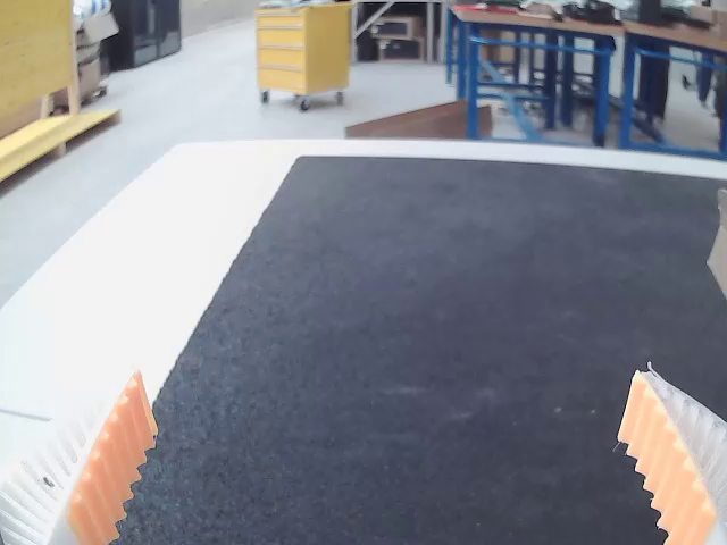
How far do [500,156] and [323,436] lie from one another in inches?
26.89

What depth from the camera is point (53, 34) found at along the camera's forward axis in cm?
337.3

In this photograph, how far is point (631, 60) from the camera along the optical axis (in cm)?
255.0

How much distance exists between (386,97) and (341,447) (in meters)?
3.941

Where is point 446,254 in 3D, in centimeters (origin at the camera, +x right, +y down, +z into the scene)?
(5.6, -2.9, 63.9)

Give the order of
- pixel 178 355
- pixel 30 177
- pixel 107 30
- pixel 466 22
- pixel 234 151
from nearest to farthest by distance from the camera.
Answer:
pixel 178 355 → pixel 234 151 → pixel 466 22 → pixel 30 177 → pixel 107 30

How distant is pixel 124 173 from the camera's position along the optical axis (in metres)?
2.754

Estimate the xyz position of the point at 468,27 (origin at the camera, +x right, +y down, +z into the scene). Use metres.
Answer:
(0.328, -1.097, 2.472)

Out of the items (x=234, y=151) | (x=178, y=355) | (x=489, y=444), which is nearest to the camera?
(x=489, y=444)

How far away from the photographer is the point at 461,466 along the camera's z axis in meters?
0.371

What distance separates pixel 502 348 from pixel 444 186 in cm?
38.2

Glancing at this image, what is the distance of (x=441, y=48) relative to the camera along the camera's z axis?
538.6 centimetres

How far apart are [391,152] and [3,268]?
1.681 metres

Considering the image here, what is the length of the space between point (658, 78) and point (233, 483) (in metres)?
3.549

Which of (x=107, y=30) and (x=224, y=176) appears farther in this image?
(x=107, y=30)

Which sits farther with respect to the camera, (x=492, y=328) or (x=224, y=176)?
(x=224, y=176)

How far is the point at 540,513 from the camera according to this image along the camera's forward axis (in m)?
0.333

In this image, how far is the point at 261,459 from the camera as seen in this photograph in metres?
0.373

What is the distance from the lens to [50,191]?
2.581 meters

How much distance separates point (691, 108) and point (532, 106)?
63.29 inches

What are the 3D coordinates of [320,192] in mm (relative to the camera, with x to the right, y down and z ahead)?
(-92, -119, 807)

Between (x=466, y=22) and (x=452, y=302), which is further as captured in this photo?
(x=466, y=22)

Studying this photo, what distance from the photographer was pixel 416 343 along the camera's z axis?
1.622 ft
